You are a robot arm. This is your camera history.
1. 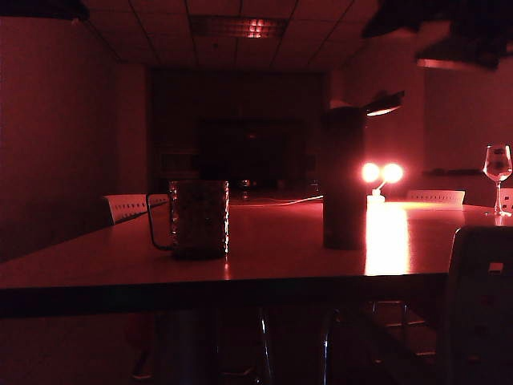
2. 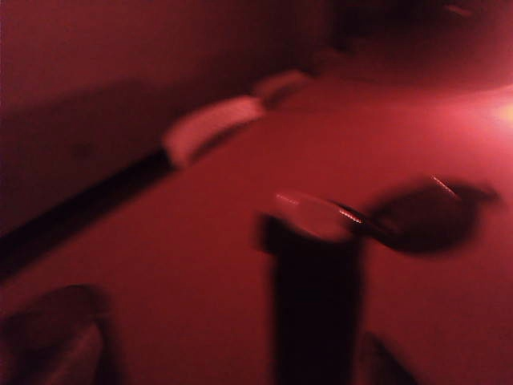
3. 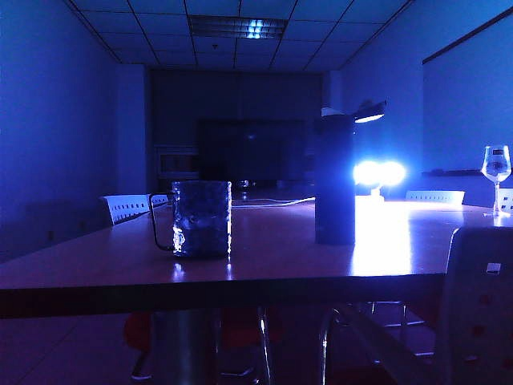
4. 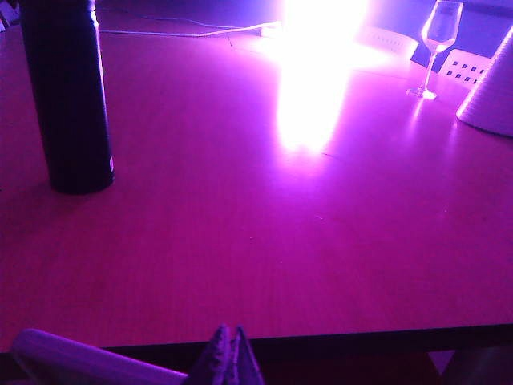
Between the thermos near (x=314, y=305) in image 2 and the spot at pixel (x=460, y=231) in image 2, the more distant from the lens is the thermos near (x=314, y=305) in image 2.
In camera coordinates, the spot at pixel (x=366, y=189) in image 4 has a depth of 47.1 centimetres.
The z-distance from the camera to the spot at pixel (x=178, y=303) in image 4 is 28.0 centimetres.
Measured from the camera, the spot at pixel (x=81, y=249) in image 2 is 61.1 centimetres away.
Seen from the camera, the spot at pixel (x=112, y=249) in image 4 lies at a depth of 33.0 centimetres.
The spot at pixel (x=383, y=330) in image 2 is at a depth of 40.0 centimetres.
